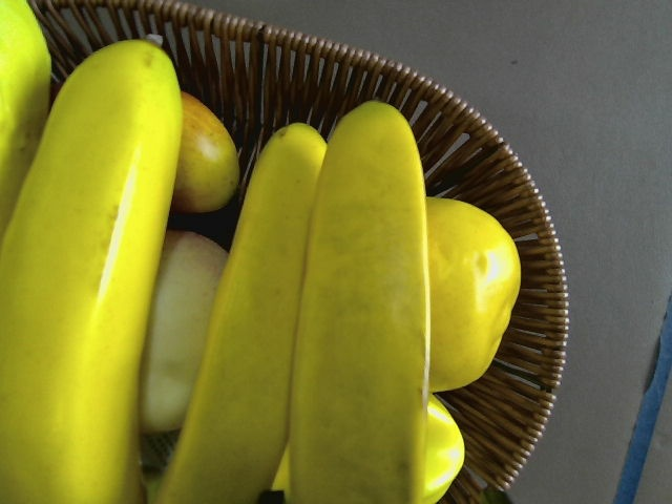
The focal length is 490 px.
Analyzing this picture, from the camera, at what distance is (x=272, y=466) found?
0.431 ft

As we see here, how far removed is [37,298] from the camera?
0.131 meters

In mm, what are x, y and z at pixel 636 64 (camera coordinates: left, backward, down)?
(-146, -236, -91)

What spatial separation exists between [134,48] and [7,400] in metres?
0.113

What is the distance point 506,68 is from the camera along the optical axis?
23.7cm

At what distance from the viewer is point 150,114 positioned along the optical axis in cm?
15.2

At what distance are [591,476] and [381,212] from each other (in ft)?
0.717

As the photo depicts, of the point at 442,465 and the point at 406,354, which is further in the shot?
the point at 442,465

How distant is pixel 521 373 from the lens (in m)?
0.212

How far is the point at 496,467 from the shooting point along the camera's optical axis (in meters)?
0.209

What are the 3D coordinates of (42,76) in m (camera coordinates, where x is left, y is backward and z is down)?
(0.101, -0.166, -0.060)

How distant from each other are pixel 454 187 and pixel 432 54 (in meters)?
0.070

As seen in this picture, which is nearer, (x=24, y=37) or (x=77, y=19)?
(x=24, y=37)

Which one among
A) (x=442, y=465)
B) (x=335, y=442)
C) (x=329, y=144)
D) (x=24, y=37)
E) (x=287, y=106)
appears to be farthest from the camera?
(x=287, y=106)

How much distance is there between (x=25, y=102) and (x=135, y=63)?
0.126 ft

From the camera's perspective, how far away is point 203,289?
0.172m

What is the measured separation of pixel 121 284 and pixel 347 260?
0.227 feet

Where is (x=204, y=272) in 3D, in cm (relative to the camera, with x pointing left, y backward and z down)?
(4.8, -17.5, 0.8)

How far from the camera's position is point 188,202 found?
0.196m

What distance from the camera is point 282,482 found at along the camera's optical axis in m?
0.129

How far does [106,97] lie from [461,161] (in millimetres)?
138

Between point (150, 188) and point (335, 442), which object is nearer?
point (335, 442)

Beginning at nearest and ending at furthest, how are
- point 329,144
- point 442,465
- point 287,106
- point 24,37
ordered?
point 329,144 < point 24,37 < point 442,465 < point 287,106
